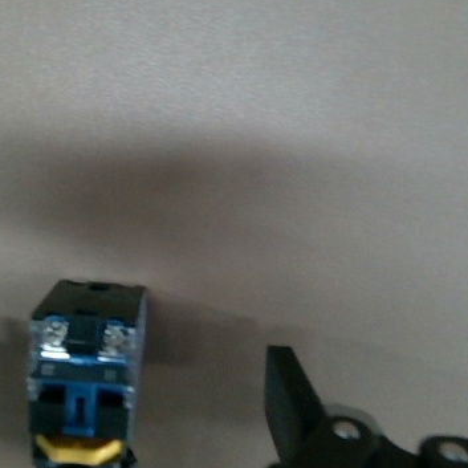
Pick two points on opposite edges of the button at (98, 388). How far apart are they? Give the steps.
True size ≈ 3.1 cm
Edge pixels: (26, 383), (138, 391)
Apparent size = √((138 - 26)² + (391 - 383)²) = 112 px
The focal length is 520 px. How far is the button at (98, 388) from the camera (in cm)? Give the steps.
Distance from the camera = focal length · true size / apparent size = 520 · 3.1 / 112 = 14.4 cm
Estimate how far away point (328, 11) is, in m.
0.16
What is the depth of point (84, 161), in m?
0.17
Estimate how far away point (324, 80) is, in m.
0.16
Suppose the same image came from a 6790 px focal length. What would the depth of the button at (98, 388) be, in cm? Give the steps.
Distance from the camera = focal length · true size / apparent size = 6790 · 3.1 / 112 = 187.9 cm
